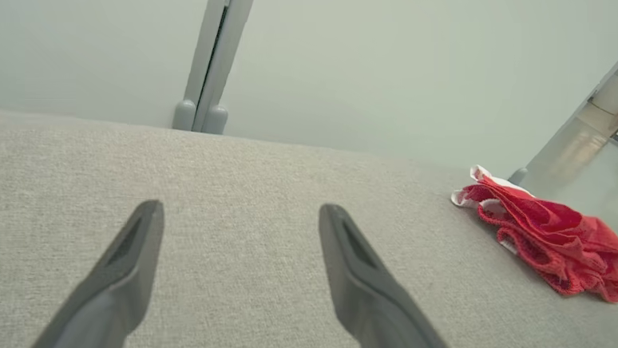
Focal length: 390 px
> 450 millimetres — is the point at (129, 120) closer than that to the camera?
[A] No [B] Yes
[A]
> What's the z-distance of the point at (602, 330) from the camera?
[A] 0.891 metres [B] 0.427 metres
[B]
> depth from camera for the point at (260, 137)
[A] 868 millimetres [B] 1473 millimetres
[A]
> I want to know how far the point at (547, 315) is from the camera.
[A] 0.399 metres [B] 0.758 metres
[A]
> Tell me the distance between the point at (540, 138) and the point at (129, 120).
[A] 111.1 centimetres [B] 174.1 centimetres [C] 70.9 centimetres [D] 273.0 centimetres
[A]
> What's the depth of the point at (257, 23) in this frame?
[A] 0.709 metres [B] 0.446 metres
[A]
